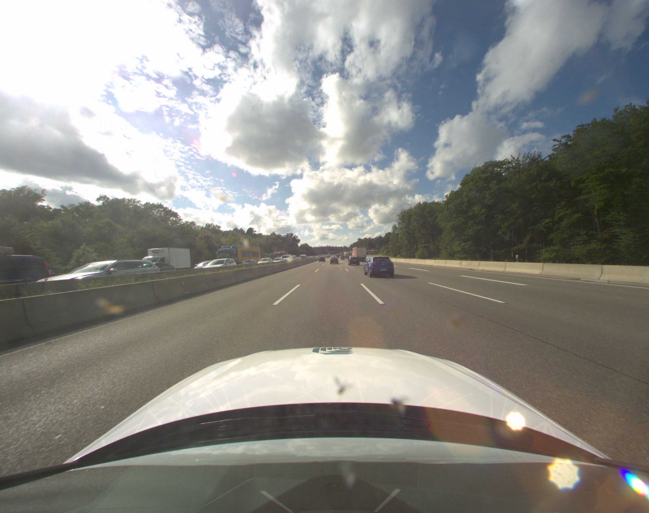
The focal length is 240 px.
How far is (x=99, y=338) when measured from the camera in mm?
4802

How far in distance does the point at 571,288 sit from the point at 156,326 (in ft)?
48.8

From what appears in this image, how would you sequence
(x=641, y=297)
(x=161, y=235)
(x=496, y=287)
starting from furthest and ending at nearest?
(x=161, y=235) > (x=496, y=287) > (x=641, y=297)

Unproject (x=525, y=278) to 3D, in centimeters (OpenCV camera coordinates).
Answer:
(1190, 138, 1472)

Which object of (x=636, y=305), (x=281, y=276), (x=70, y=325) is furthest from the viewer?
(x=281, y=276)

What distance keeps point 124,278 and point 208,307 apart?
3.62 metres

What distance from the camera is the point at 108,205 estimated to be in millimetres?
73170

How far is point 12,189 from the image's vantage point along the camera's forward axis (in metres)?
61.4

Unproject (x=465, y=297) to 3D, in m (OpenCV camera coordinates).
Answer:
(4.83, 1.48, 8.57)

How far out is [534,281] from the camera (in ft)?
42.4

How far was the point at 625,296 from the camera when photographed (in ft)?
26.2

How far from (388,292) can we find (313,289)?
3.52 meters

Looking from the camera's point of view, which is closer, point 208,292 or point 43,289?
point 43,289

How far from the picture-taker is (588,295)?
8274 millimetres

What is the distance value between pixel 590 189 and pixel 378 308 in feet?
148

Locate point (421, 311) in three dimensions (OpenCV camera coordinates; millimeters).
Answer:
(2454, 1491, 6474)

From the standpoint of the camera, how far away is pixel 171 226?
61.3 m

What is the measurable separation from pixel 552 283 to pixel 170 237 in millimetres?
62032

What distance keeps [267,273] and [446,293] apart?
16.7 m

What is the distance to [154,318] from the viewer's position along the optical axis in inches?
252

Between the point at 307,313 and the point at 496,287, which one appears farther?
the point at 496,287

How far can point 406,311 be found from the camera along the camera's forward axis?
6631 millimetres
